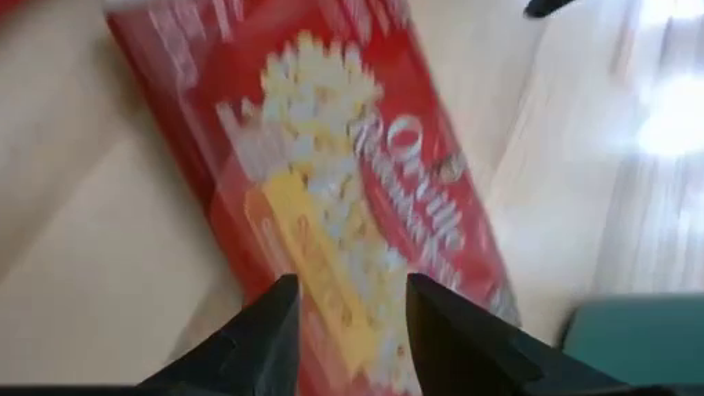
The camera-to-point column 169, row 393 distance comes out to 3.2 cm.
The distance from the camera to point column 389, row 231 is 14.7 cm.
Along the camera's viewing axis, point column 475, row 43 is 21.8 cm out.
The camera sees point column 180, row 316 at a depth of 11.5 cm.
